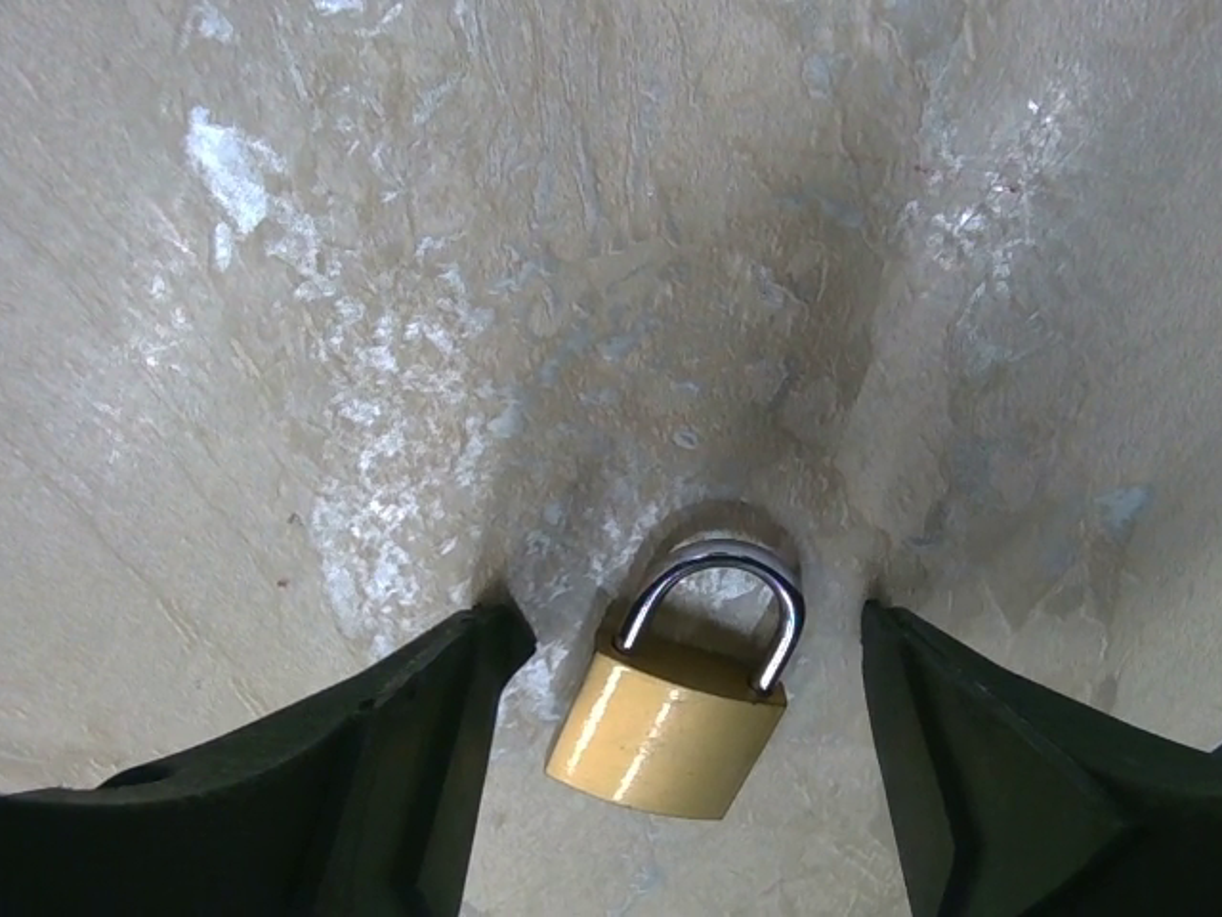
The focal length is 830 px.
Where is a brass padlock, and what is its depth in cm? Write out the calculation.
Location: (671, 721)
Edges: (598, 639), (782, 713)
Apparent span = √((782 − 598)² + (713 − 639)²) = 198 px
Physical span ≈ 3.6 cm
Depth = focal length × physical span / apparent span = 830 × 3.6 / 198 = 15.1 cm
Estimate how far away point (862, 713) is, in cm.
16.3
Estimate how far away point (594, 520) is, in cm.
14.3
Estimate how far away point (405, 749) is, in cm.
9.6
